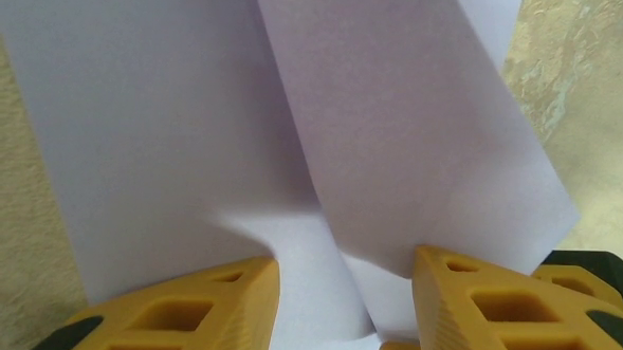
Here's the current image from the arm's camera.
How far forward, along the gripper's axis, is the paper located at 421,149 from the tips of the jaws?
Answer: Estimated 0.7 centimeters.
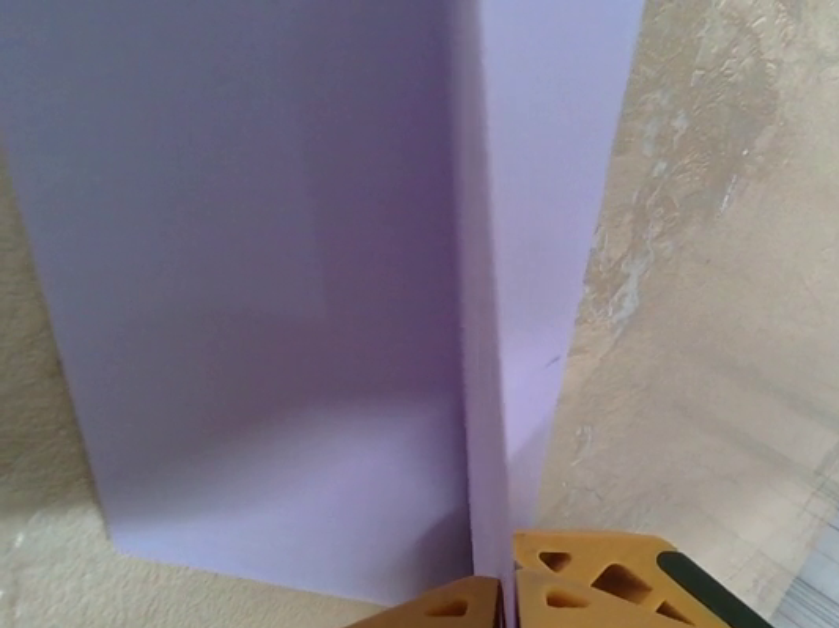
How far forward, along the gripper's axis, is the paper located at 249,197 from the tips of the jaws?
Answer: Estimated 1.1 centimeters.
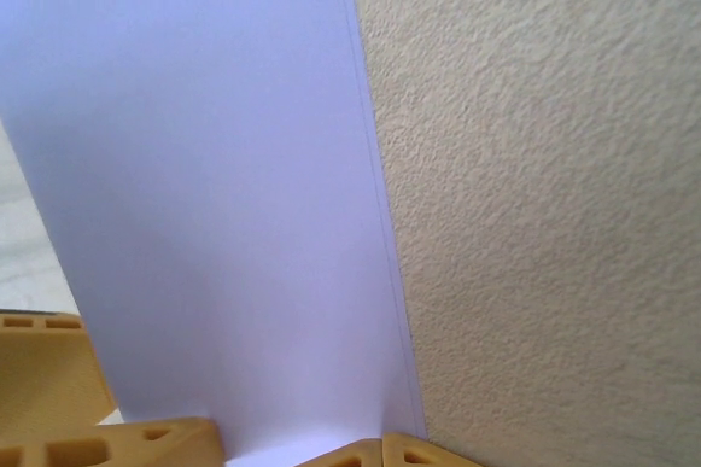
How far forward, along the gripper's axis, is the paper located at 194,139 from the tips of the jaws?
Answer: Estimated 2.0 centimeters.
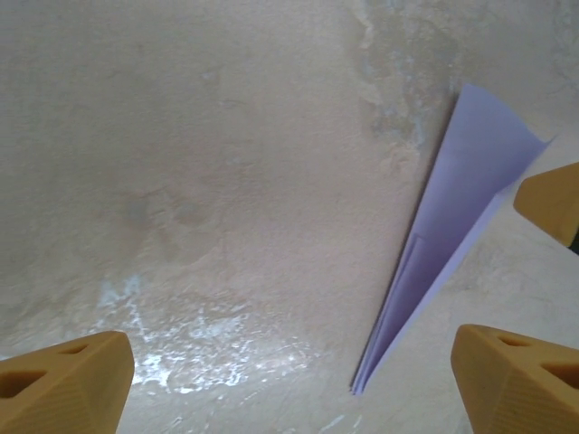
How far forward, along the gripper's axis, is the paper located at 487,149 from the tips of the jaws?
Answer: Estimated 16.2 centimeters.
